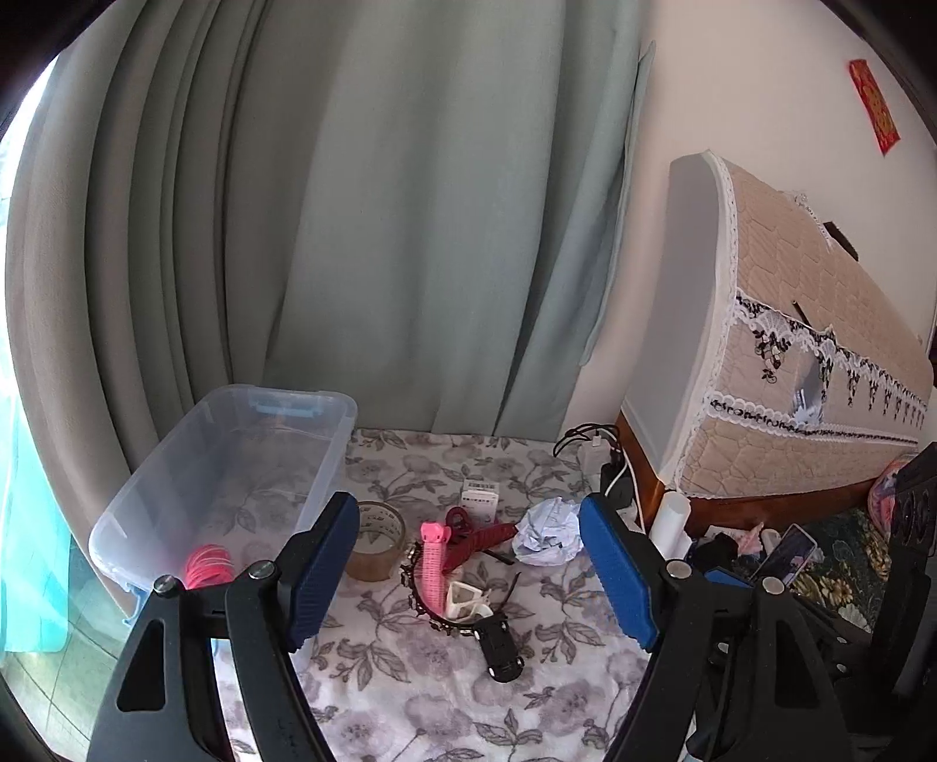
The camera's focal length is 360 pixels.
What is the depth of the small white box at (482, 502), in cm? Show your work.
True size: about 4.5 cm
Endpoints: (460, 500), (497, 504)
Size in pixels = sqrt((497 - 460)^2 + (504 - 500)^2) = 37 px
Depth = focal length * true size / size in pixels = 360 * 4.5 / 37 = 43.8 cm
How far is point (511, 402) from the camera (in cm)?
59.4
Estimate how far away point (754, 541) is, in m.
0.515
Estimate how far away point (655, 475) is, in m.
0.461
